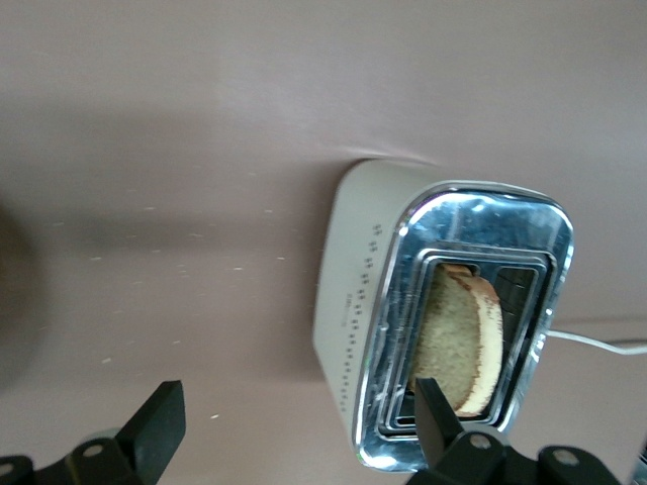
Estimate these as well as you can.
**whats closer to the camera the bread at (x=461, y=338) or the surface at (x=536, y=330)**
the bread at (x=461, y=338)

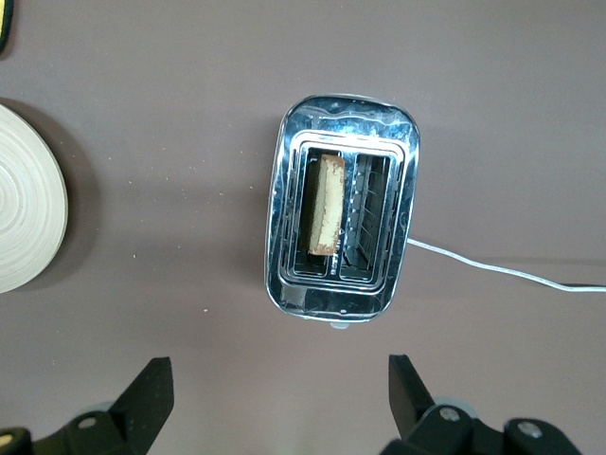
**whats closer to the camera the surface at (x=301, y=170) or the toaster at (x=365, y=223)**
the surface at (x=301, y=170)

